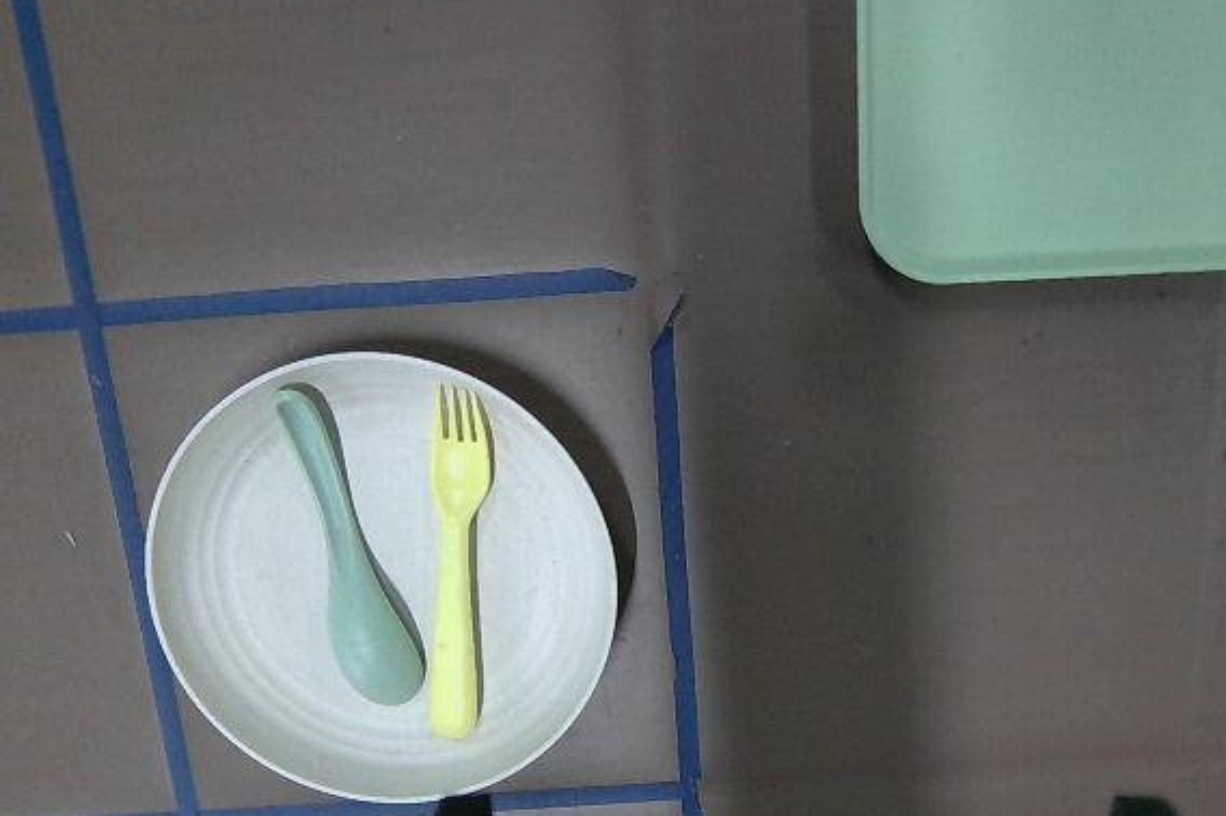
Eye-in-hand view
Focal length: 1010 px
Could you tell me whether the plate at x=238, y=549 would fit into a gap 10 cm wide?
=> no
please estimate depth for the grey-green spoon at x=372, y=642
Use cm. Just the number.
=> 45.0
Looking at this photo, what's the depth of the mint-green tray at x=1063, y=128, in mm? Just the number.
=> 412
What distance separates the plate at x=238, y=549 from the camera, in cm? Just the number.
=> 44.7
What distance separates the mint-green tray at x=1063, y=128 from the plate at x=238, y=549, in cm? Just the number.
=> 39.5
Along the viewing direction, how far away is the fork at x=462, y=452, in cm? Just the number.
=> 42.9
